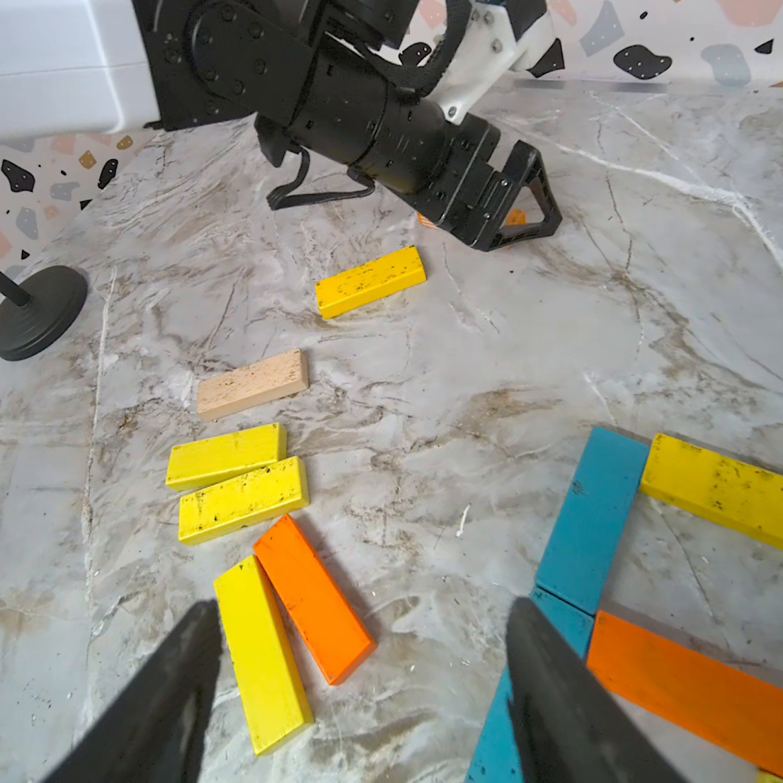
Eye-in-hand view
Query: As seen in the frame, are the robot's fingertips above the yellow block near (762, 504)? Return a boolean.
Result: false
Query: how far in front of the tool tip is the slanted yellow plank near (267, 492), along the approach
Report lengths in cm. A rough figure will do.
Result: 18cm
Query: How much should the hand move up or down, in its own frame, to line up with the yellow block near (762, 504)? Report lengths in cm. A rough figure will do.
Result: down: 7cm
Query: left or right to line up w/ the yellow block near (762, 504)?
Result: right
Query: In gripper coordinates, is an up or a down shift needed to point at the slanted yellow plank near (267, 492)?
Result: down
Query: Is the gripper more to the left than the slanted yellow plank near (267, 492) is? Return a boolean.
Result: false
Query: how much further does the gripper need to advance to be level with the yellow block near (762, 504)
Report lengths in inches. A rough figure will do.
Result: 4in
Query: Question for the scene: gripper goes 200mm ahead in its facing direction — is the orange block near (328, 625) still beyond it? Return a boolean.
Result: false
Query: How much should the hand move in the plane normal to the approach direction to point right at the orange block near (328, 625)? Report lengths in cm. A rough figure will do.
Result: left: 2cm, down: 15cm
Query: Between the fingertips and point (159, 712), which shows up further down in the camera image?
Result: point (159, 712)
